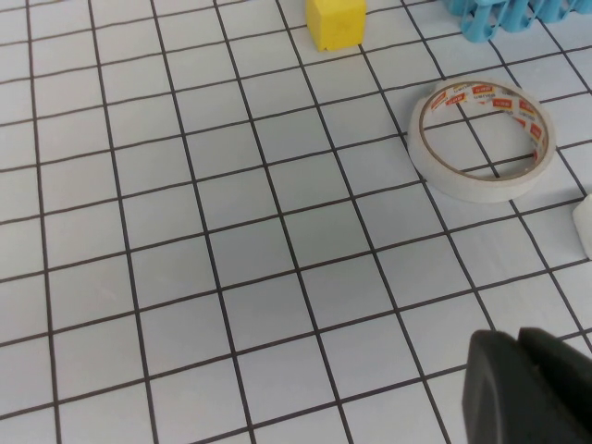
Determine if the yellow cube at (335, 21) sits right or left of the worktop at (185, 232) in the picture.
Right

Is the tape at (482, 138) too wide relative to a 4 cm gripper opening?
Yes

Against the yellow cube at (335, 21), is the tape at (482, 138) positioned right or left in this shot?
Right

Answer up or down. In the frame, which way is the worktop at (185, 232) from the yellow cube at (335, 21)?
Down

